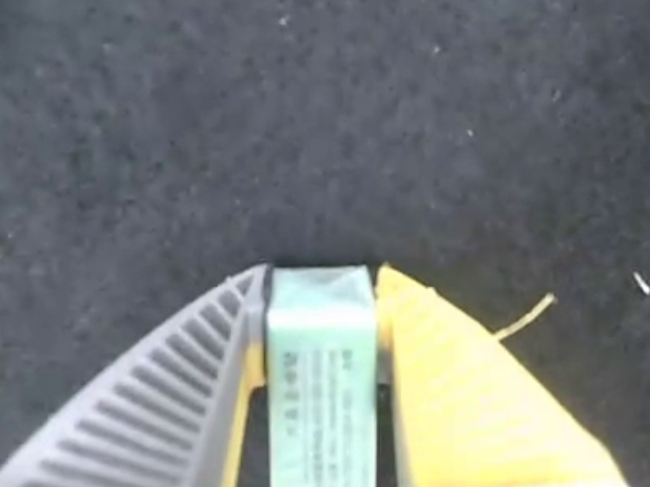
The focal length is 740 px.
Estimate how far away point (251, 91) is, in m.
0.142
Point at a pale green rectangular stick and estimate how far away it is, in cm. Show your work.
Position in the image: (320, 418)
Edge pixels: (268, 410), (376, 407)
Apparent size = √((376 - 268)² + (410 - 407)²) = 108 px
True size ≈ 1.8 cm
Distance = focal length × true size / apparent size = 740 × 1.8 / 108 = 12.3 cm
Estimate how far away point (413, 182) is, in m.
0.150
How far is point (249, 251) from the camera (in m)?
0.148
